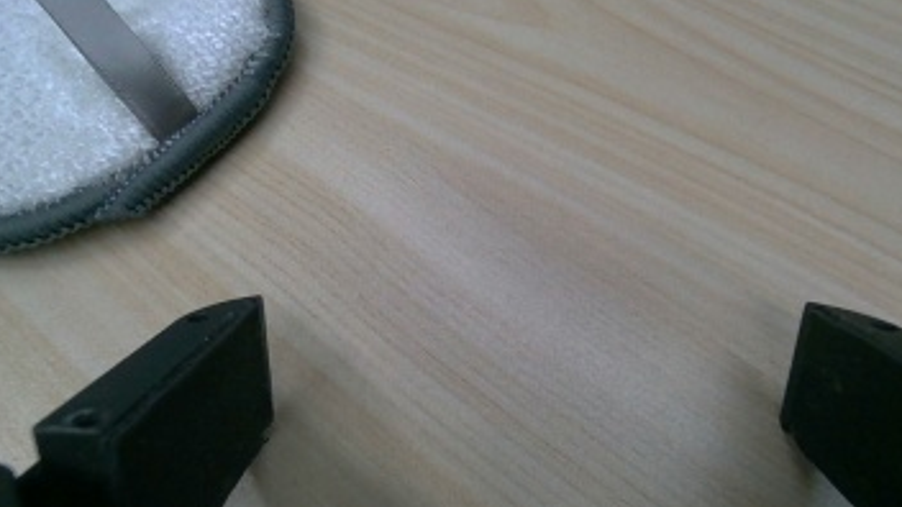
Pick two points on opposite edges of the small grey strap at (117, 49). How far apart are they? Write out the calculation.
Physical size: about 1.0 cm
Edge pixels: (96, 68), (135, 34)
Size in pixels = sqrt((135 - 96)^2 + (68 - 34)^2) = 52 px
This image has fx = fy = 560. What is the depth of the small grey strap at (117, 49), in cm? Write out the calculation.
Depth = focal length * physical size / size in pixels = 560 * 1.0 / 52 = 10.8 cm
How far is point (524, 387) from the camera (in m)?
0.101
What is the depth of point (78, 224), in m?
0.108
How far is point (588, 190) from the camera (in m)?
0.121
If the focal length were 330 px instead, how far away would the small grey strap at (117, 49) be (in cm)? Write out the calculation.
Depth = focal length * physical size / size in pixels = 330 * 1.0 / 52 = 6.3 cm
